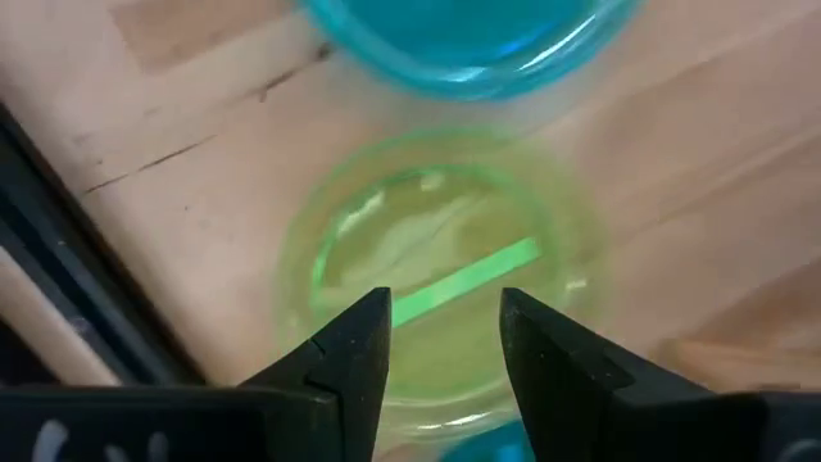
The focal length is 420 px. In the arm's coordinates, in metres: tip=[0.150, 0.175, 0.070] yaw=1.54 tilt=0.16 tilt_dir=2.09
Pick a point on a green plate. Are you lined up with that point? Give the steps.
Green plate: at (436, 268)
Going straight down, the gripper lands at: (410, 229)
Offset right in the image ≈ 0.012 m
Offset up in the image ≈ -0.020 m
Image right, in the arm's axes = (cos(yaw), sin(yaw)) = (cos(1.54), sin(1.54)) = (0.031, 1.000)
Image up, in the arm's axes = (-sin(yaw), cos(yaw)) = (-1.000, 0.031)
Move = offset right × image right + offset up × image up = 0.012 × (0.031, 1.000) + (-0.020) × (-1.000, 0.031) = (0.020, 0.011) m
New position = tip + move = (0.150, 0.175) + (0.020, 0.011) = (0.170, 0.186) m
Length of the move = √(0.020² + 0.011²) = 0.023 m
Lined up (within 0.02 m)? 0.023 ≥ 0.02, so no
